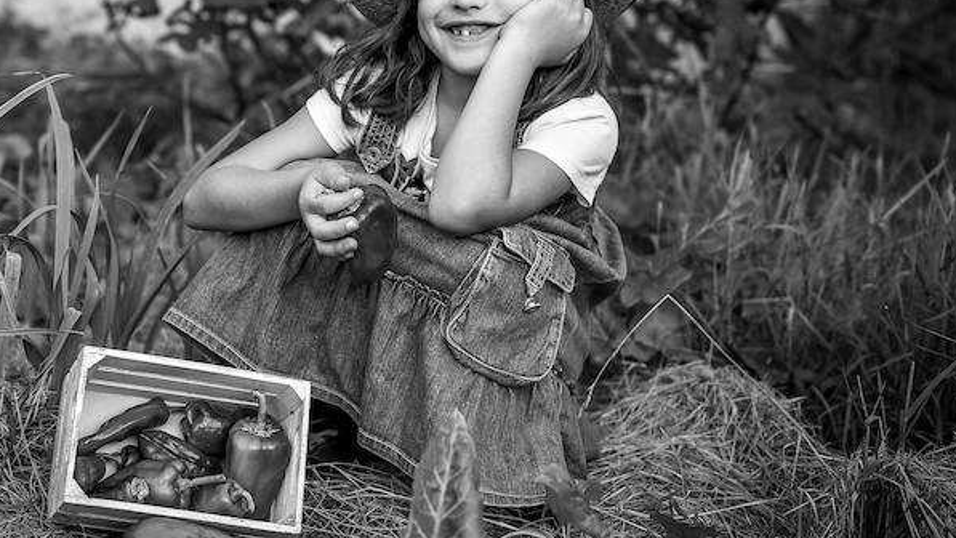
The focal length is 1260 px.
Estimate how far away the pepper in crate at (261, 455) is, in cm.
163.4
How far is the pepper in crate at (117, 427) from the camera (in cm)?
167.6
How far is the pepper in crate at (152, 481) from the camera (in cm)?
160.4
